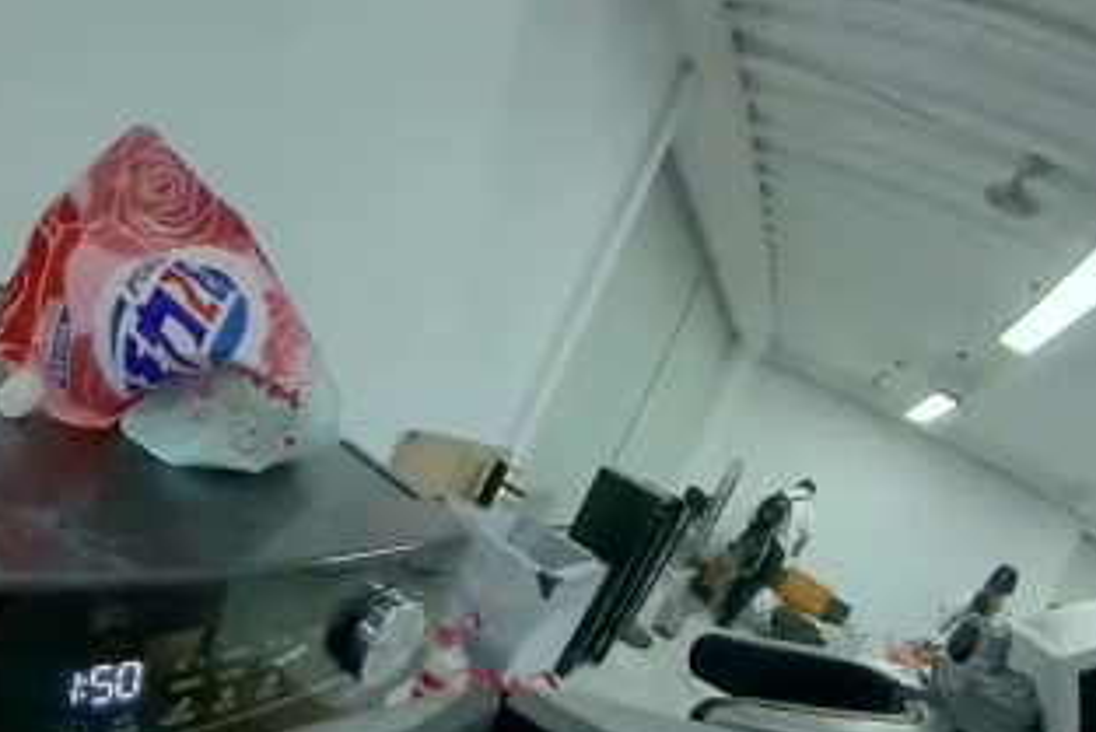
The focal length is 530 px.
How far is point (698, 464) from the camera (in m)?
5.128
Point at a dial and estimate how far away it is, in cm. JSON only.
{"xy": [383, 635], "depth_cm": 31.4}
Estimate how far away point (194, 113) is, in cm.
71.6
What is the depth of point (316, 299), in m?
1.075
